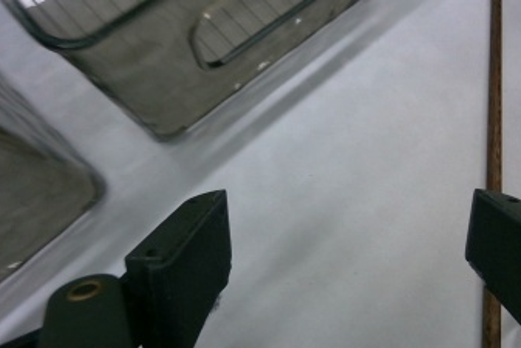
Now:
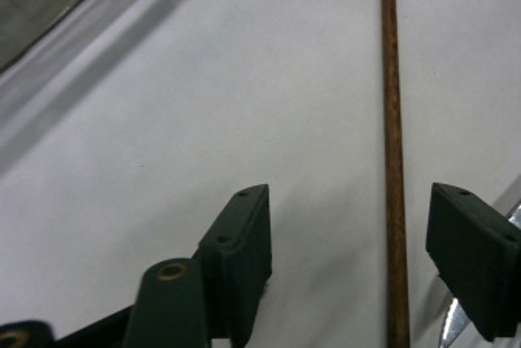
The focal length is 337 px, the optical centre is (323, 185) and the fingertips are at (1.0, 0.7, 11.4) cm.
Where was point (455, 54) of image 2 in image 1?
out of view
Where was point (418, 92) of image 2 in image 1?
[513, 147]
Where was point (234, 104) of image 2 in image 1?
[379, 139]
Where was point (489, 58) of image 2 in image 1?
out of view
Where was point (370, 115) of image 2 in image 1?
[477, 160]
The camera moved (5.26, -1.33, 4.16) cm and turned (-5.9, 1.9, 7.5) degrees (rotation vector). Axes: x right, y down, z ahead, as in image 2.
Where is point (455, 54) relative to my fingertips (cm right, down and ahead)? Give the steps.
In image 1: out of view, so can't triangulate
Estimated depth ≈ 14.2 cm
Right of the camera = (x − centre x) × depth ÷ focal length = (455 − 323) × 14.2 ÷ 337 = 5.6 cm
Down from the camera = (y − centre y) × depth ÷ focal length = (54 − 185) × 14.2 ÷ 337 = -5.5 cm
Offset = (right, down, depth) − fingertips = (5.6, -5.5, 14.2) − (1.0, 0.7, 11.4) = (4.6, -6.2, 2.8) cm
Is that point where the fingertips would close? no
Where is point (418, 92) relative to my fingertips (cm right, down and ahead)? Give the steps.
In image 1: (513, 147)
Lens distortion: small
Corrected for the turn = (513, 147) rotated by (5.9, -1.9, -7.5) degrees = (493, 88)
Disparity in x = 493 − 418 = 75 px
Pixels from centre = 493 − 323 = 170 px
Depth = (focal length × move right − pixels from centre × move ahead) ÷ disparity = (337 × 5.26 − 170 × 4.16) ÷ 75 = (1772.62 − 707.2) ÷ 75 = 1065.42 ÷ 75 = 14.2 cm
Right of the camera = (x − centre x) × depth ÷ focal length = (418 − 323) × 14.2 ÷ 337 = 4.0 cm
Down from the camera = (y − centre y) × depth ÷ focal length = (92 − 185) × 14.2 ÷ 337 = -3.9 cm
Offset = (right, down, depth) − fingertips = (4.0, -3.9, 14.2) − (1.0, 0.7, 11.4) = (3.0, -4.6, 2.8) cm
Is that point where the fingertips would close? no
